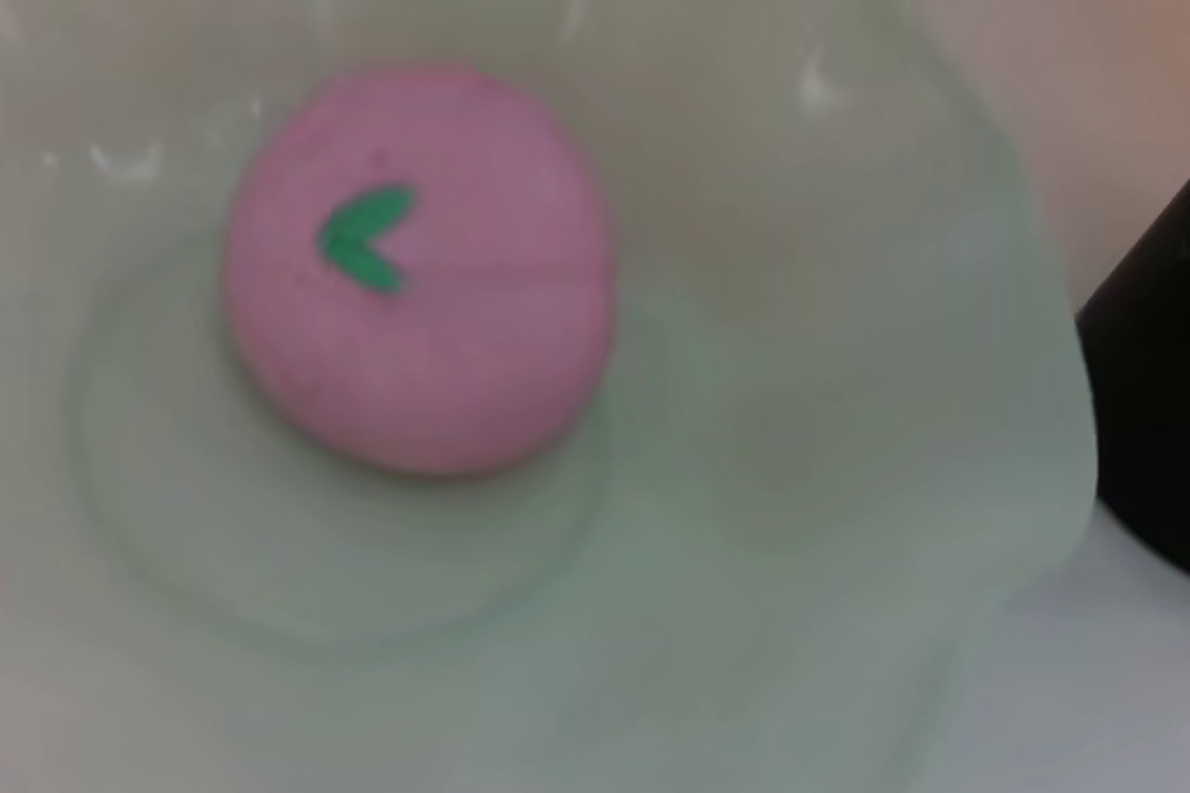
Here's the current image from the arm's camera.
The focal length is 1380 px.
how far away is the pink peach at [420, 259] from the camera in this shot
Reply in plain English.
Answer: From where the picture was taken, the pink peach at [420, 259] is about 0.207 meters away.
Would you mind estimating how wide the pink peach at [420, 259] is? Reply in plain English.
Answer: Edge to edge, the pink peach at [420, 259] spans 0.061 meters.
